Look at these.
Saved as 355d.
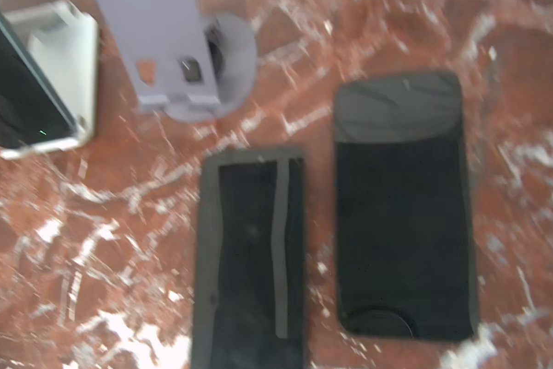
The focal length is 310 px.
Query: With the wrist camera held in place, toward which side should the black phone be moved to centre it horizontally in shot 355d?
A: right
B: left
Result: B
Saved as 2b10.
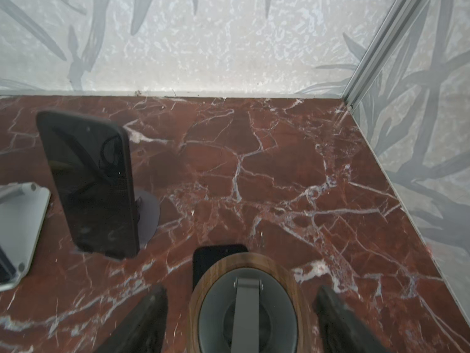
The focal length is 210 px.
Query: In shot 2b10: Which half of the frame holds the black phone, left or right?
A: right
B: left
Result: B
